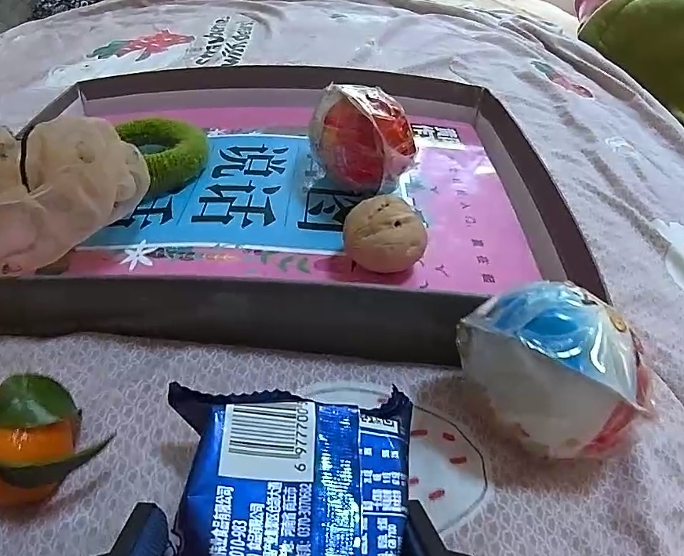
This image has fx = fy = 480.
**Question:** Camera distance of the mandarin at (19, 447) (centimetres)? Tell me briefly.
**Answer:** From the lens, the mandarin at (19, 447) is about 10.2 centimeters away.

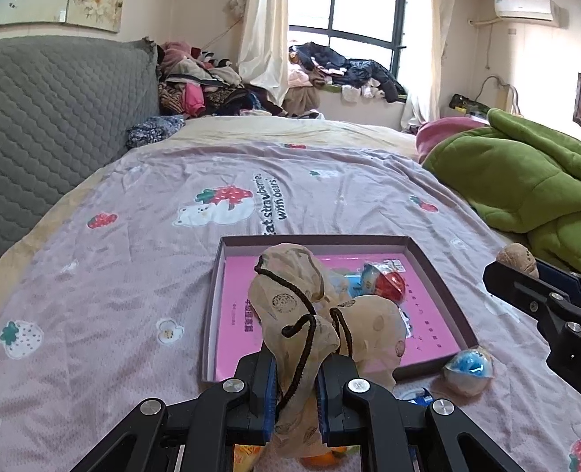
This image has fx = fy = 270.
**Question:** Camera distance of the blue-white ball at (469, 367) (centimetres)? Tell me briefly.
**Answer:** From the lens, the blue-white ball at (469, 367) is about 19.4 centimeters away.

